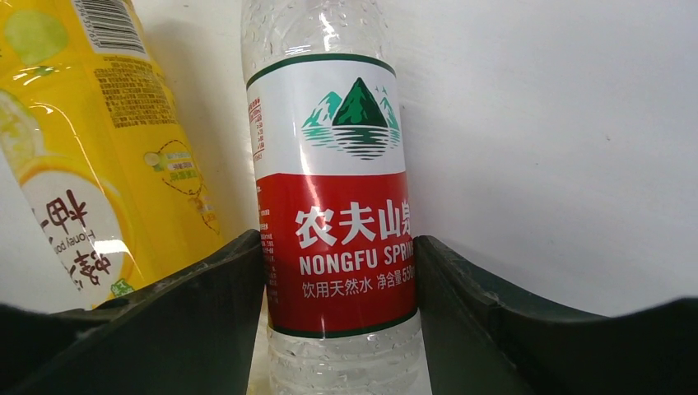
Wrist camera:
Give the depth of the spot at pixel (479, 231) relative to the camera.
The depth of the spot at pixel (479, 231) is 170 millimetres.
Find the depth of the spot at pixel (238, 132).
The distance from the camera to the spot at pixel (238, 132) is 187 millimetres.
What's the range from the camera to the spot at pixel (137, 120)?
The scene depth at the spot at pixel (137, 120) is 141 millimetres.
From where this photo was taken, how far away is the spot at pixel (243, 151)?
The distance between the lens and the spot at pixel (243, 151) is 186 millimetres.
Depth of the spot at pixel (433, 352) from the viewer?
From the viewpoint of this photo, the spot at pixel (433, 352) is 116 millimetres away.
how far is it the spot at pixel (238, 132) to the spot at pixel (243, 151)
A straight line from the spot at pixel (238, 132) to the spot at pixel (243, 151) would be 11 millimetres long.
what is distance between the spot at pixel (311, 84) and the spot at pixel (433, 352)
Taking depth into account, the spot at pixel (311, 84) and the spot at pixel (433, 352) are 96 millimetres apart.
